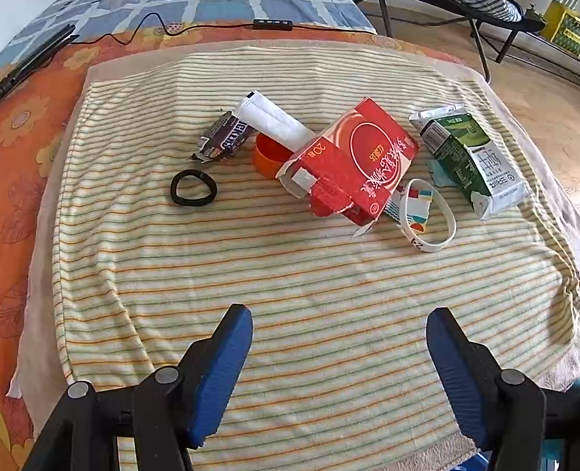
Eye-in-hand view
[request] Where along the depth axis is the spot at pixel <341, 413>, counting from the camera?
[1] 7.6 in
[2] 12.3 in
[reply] [1] 7.6 in
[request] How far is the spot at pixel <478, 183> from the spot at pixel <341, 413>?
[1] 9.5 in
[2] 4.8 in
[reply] [1] 9.5 in
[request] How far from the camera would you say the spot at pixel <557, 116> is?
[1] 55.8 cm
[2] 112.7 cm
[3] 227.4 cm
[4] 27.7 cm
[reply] [2] 112.7 cm
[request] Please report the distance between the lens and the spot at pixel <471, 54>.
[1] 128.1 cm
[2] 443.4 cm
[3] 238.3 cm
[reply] [1] 128.1 cm
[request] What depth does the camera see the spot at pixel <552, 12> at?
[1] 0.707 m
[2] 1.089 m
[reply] [2] 1.089 m
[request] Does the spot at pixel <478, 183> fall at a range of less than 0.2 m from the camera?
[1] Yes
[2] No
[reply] [2] No
